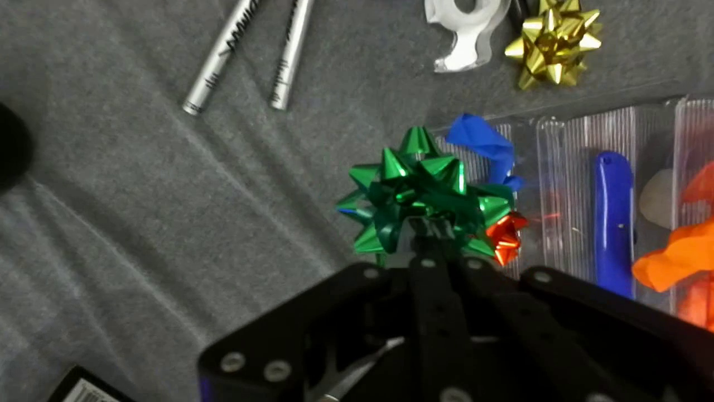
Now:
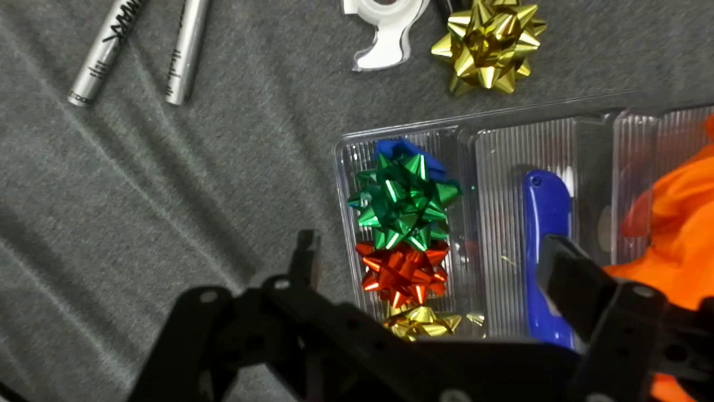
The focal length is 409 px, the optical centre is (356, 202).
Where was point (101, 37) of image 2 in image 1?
[216, 51]
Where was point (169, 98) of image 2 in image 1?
[276, 104]
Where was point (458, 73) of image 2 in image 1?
[531, 71]
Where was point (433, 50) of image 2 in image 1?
[506, 52]
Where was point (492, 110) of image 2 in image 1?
[553, 101]
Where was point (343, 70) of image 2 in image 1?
[426, 72]
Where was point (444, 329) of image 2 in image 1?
hidden
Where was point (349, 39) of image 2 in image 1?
[431, 44]
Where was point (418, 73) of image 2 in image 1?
[490, 72]
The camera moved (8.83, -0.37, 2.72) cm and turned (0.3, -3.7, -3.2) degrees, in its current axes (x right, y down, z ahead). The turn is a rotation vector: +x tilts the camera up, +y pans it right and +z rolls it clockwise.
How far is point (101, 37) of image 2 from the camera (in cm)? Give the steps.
Match in image 1: (216, 51)
Lens distortion: small
Corrected for the turn = (216, 51) rotated by (-0.3, 3.7, 3.2) degrees = (253, 50)
Parallax in x = 253 − 101 = 152 px
Pixels from centre = 253 − 356 = -103 px
Depth = (focal length × move right − pixels from centre × move ahead) / parallax = (409 × 8.83 − (-103) × 2.72) / 152 = (3611.47 − (-280.16)) / 152 = 3891.63 / 152 = 25.6 cm
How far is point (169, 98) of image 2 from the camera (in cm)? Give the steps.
Match in image 1: (276, 104)
Lens distortion: small
Corrected for the turn = (276, 104) rotated by (-0.3, 3.7, 3.2) degrees = (309, 104)
Parallax in x = 309 − 169 = 140 px
Pixels from centre = 309 − 356 = -47 px
Depth = (focal length × move right − pixels from centre × move ahead) / parallax = (409 × 8.83 − (-47) × 2.72) / 140 = (3611.47 − (-127.84)) / 140 = 3739.31 / 140 = 26.7 cm
